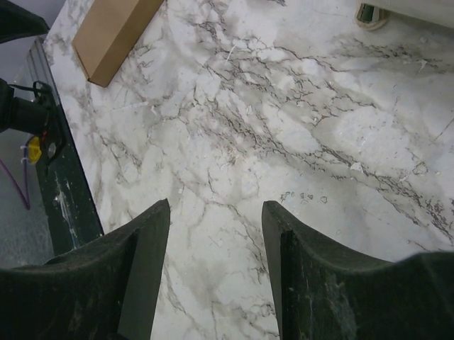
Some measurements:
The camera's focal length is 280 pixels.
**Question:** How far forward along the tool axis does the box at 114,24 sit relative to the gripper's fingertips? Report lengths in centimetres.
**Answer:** 37.2 centimetres

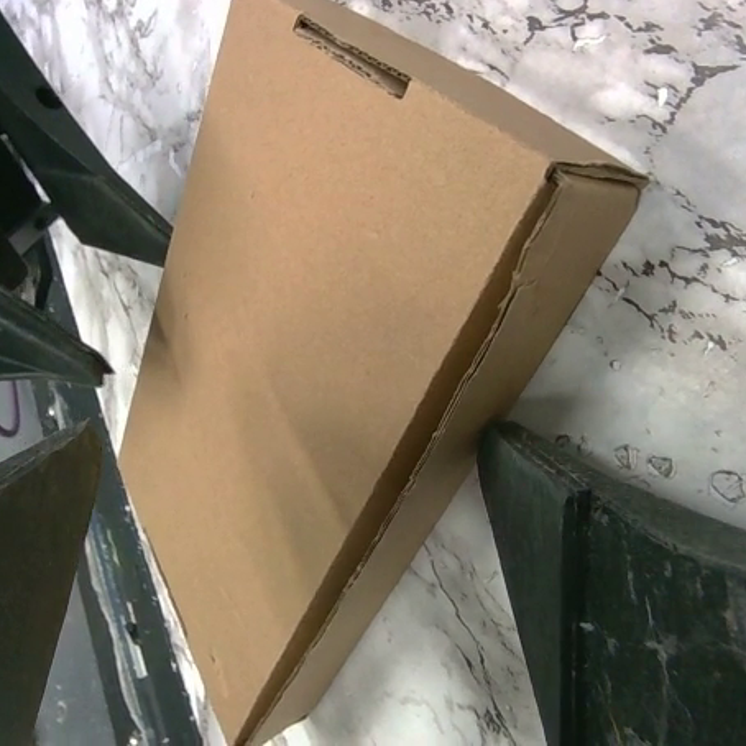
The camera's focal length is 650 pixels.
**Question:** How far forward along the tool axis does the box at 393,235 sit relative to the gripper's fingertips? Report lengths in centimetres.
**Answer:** 2.1 centimetres

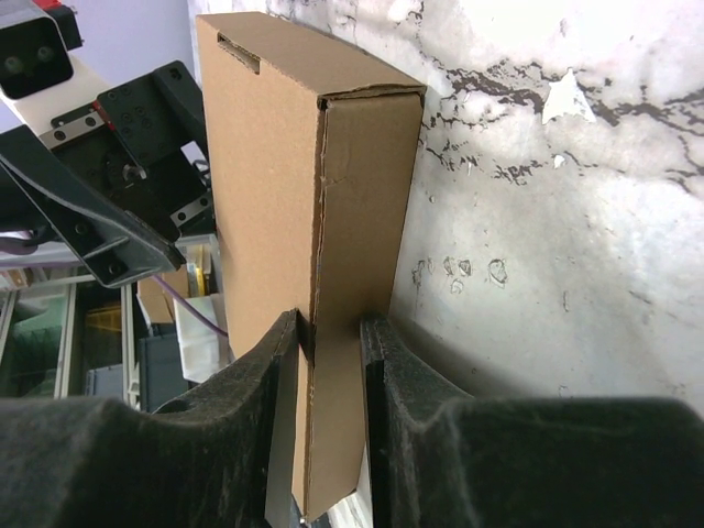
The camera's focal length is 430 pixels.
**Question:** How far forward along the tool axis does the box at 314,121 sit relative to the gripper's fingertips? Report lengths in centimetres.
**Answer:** 1.0 centimetres

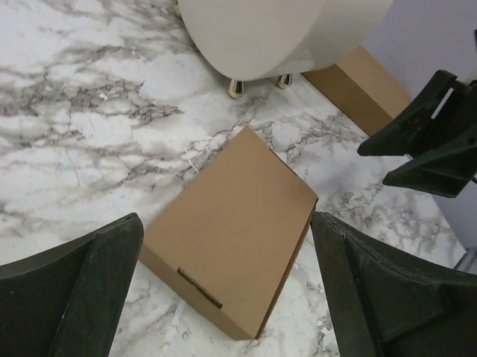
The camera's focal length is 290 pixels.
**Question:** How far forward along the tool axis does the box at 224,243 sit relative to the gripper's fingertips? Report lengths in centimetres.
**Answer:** 5.0 centimetres

